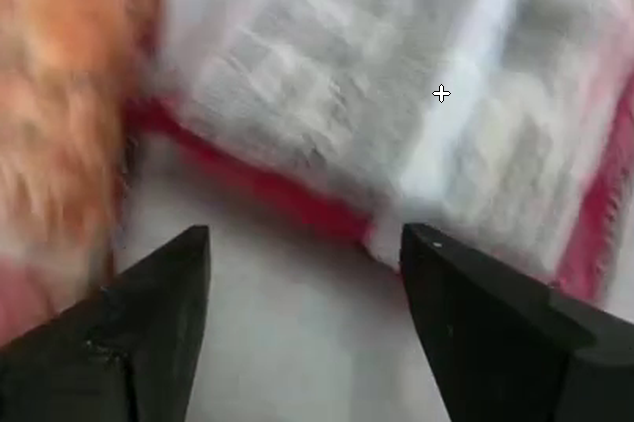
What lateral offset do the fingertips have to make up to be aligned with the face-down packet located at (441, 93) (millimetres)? right 31 mm
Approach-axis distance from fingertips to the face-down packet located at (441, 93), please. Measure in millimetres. 16 mm
